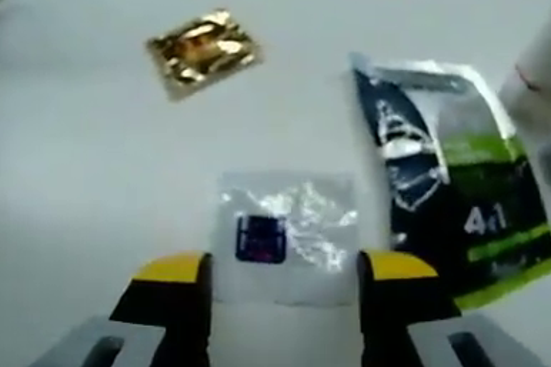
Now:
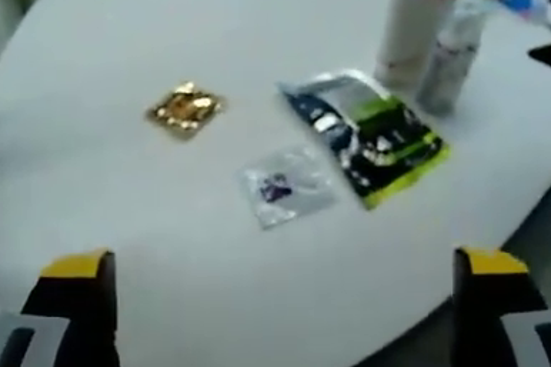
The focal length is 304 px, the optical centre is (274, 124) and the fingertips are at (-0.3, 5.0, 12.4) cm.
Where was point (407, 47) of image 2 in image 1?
out of view
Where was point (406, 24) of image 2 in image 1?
out of view
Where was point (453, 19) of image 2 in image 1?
out of view
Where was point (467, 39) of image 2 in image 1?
out of view
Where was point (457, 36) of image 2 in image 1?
out of view
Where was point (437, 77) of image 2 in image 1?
out of view
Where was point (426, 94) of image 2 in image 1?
out of view
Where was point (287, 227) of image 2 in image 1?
[253, 307]
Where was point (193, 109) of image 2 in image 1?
[213, 53]
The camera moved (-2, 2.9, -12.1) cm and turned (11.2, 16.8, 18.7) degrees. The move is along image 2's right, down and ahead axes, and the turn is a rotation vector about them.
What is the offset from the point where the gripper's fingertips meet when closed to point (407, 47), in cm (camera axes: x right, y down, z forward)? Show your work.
Same point in image 1: out of view, so can't triangulate
Depth by eye ≈ 30.3 cm
Right of the camera ≈ 14.6 cm
Down from the camera ≈ -8.4 cm
Offset = (right, down, depth) - fingertips = (14.6, -8.4, 30.3) - (-0.3, 5.0, 12.4) = (14.9, -13.4, 17.9) cm
Is that point where the fingertips would close? no
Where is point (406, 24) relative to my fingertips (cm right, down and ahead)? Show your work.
Same point in image 1: out of view, so can't triangulate
Depth by eye ≈ 28.2 cm
Right of the camera ≈ 13.6 cm
Down from the camera ≈ -10.3 cm
Offset = (right, down, depth) - fingertips = (13.6, -10.3, 28.2) - (-0.3, 5.0, 12.4) = (13.9, -15.3, 15.8) cm
Is that point where the fingertips would close? no
